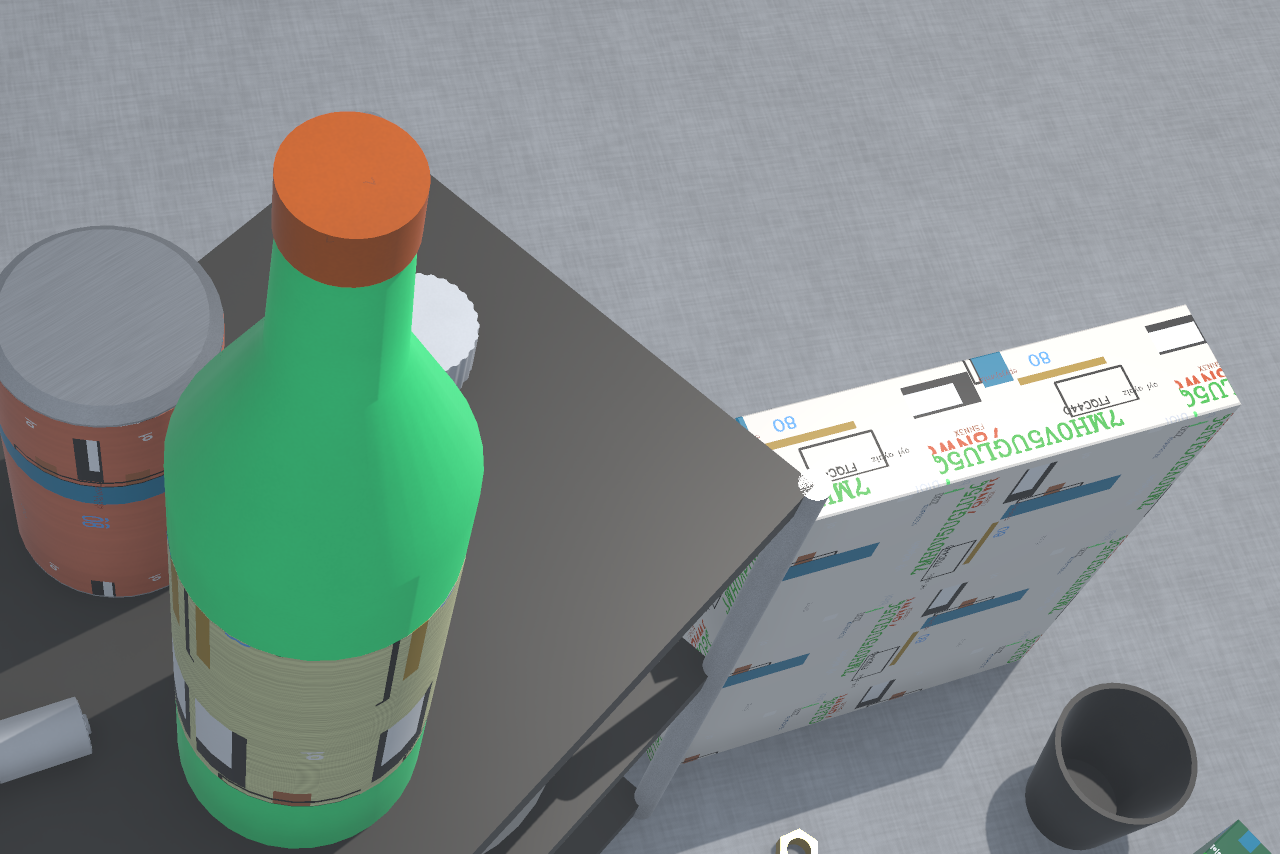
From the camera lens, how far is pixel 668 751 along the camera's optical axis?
95.1 cm

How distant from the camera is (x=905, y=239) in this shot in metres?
1.238

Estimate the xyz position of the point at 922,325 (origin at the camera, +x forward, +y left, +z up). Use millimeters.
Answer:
(1209, -166, 59)

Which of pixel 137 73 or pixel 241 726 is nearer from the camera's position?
pixel 241 726

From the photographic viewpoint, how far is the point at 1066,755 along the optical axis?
3.549ft

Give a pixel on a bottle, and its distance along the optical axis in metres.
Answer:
[319, 507], 0.459 metres

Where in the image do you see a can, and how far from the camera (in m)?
[99, 397], 0.563 m

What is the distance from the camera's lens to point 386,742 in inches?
22.81

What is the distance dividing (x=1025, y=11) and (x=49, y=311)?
909mm

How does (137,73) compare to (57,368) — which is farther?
(137,73)

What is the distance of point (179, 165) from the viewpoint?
1.172m

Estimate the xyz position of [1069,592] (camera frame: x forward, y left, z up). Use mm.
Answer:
(1031, -215, -83)

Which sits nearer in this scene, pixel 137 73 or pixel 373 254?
pixel 373 254

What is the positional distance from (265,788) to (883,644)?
0.460 m

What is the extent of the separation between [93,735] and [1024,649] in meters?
0.589

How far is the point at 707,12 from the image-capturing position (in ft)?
4.256

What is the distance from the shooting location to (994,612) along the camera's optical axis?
1.013m

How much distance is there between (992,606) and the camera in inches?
39.48

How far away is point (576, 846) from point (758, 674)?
0.130 m
